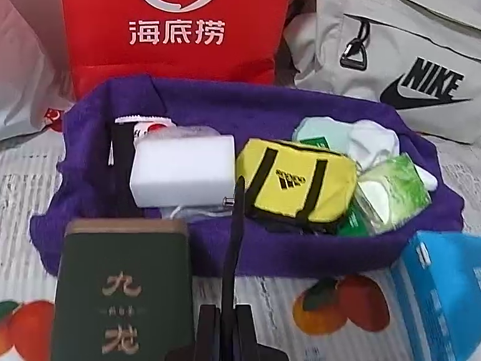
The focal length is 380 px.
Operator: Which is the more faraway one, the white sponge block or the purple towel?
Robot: The purple towel.
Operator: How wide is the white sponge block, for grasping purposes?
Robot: 5.4cm.
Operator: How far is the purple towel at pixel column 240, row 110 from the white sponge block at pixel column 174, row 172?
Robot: 15.8cm.
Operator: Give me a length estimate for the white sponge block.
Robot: 7.8cm.
